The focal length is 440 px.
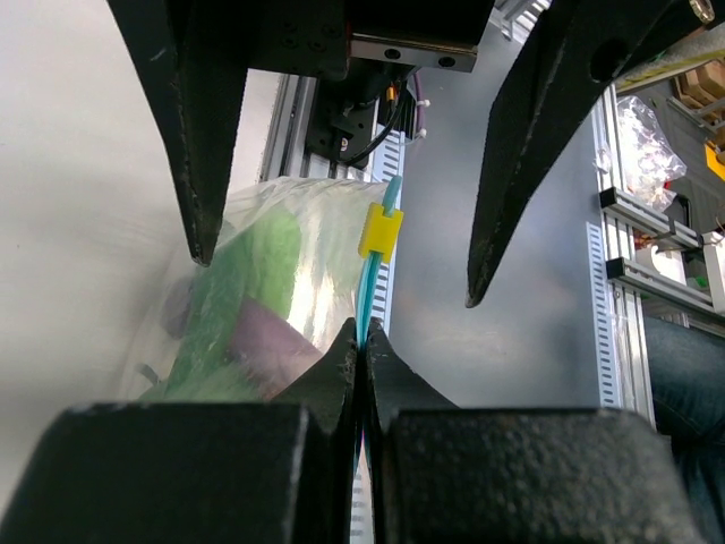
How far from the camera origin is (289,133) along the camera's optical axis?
44.7cm

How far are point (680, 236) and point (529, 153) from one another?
0.808 m

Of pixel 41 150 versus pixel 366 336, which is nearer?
pixel 366 336

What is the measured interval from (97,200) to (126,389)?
147 millimetres

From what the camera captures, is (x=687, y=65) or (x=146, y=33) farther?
(x=687, y=65)

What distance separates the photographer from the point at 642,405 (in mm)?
623

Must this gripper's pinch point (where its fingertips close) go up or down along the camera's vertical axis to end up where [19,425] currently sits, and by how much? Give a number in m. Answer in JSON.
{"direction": "down", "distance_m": 0.080}

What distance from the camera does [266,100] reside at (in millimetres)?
444

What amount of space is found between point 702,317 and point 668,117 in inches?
115.70

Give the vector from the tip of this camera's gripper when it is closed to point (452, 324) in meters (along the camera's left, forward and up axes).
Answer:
(-0.096, 0.338, -0.037)

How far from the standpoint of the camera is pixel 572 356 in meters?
0.573

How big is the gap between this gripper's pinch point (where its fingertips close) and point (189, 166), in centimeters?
7.5

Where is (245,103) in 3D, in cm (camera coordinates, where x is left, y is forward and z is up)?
(11.8, 42.9, 16.7)

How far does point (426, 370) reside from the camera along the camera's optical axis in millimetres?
454

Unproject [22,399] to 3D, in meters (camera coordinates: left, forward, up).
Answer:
(0.227, 0.289, -0.082)

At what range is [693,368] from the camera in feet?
2.353

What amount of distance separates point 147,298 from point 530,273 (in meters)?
0.449

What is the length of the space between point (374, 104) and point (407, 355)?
27.8 cm

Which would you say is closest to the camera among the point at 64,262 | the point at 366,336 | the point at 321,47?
the point at 366,336

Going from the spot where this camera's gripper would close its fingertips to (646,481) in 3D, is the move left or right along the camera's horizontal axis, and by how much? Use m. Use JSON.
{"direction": "right", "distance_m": 0.022}

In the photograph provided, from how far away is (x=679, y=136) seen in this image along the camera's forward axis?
3.017 meters

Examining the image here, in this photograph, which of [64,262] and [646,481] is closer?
[646,481]

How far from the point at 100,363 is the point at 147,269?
0.254 ft

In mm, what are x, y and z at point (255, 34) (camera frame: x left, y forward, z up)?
(39, 152, 84)

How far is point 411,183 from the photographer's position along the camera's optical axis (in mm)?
511

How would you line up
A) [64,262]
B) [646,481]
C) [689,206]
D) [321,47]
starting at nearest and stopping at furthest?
1. [646,481]
2. [321,47]
3. [64,262]
4. [689,206]

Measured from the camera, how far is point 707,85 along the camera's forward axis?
3.090m
